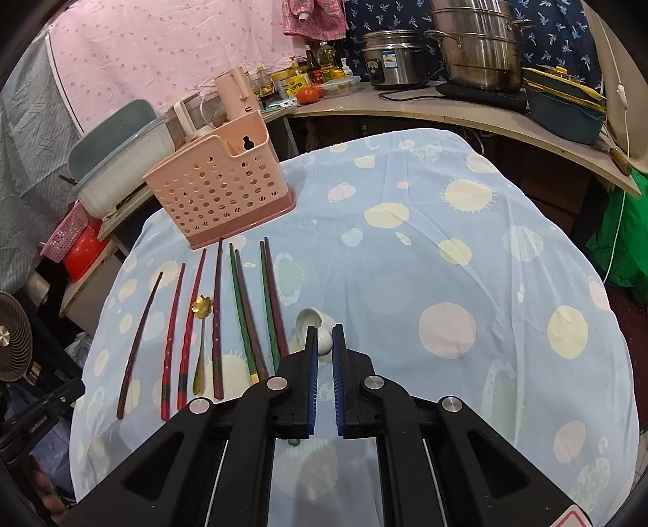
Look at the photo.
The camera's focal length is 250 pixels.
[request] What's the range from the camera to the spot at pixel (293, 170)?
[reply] That's 41.1 cm.
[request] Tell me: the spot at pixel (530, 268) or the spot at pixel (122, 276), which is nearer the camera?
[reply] Should be the spot at pixel (530, 268).
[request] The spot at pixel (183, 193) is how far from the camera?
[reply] Roughly 29.5 cm.
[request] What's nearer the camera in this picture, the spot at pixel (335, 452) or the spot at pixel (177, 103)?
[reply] The spot at pixel (335, 452).
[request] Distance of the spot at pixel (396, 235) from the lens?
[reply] Roughly 25.1 cm from the viewpoint.
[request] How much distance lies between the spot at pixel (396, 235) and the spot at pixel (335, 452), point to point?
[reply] I'd say 20.7 cm.
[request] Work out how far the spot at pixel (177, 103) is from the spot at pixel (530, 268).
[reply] ~107.5 cm
